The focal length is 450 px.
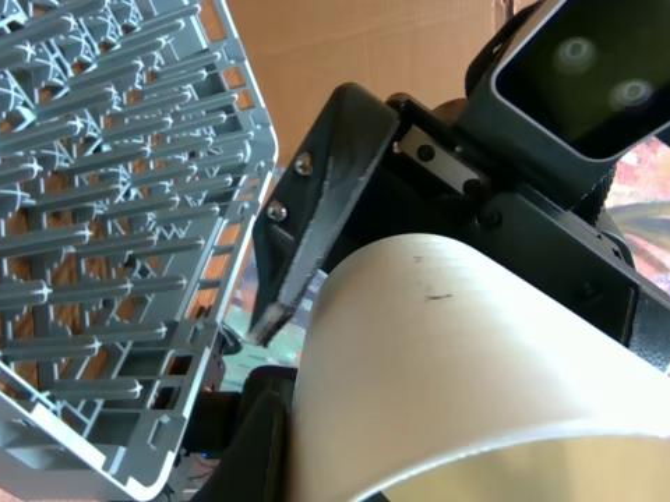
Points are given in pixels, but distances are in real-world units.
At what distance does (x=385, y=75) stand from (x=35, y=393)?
0.681 meters

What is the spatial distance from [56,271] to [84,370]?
0.285 ft

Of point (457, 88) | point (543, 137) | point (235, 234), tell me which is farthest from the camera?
point (457, 88)

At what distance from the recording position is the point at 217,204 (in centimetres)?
48.7

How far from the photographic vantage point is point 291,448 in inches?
2.80

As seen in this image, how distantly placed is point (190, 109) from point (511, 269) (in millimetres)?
469

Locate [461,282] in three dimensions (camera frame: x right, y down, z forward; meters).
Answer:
(0.025, 0.006, 0.094)

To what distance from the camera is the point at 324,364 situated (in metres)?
0.083

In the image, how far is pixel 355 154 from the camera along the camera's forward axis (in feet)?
0.413

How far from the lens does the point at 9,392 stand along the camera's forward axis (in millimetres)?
220

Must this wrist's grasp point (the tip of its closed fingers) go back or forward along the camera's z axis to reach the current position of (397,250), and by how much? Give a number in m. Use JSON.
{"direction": "forward", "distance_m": 0.021}

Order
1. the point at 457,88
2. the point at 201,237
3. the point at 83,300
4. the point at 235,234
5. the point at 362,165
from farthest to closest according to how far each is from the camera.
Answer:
the point at 457,88
the point at 235,234
the point at 201,237
the point at 83,300
the point at 362,165

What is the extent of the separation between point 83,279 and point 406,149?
332mm

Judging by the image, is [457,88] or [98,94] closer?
[98,94]

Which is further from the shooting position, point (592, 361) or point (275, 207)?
point (275, 207)

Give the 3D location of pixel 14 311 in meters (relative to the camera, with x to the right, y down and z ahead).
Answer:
(-0.234, 0.044, 0.308)

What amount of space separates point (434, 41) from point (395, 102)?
0.641 m

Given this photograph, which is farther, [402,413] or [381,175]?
[381,175]

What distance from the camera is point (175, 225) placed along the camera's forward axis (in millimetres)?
486

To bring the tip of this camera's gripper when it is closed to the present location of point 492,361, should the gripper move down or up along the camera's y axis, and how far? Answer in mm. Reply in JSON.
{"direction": "up", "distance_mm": 18}

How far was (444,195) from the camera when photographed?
0.163 meters

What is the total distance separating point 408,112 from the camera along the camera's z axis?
158 mm

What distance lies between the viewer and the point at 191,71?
0.520m

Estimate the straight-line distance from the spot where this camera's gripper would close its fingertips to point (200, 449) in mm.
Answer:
388

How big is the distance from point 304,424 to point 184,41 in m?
0.552

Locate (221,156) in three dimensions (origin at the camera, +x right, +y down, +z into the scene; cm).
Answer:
(-14.9, -12.3, 58.1)

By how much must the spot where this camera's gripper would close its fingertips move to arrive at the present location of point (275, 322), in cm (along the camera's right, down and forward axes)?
(-0.4, -1.7, 1.4)
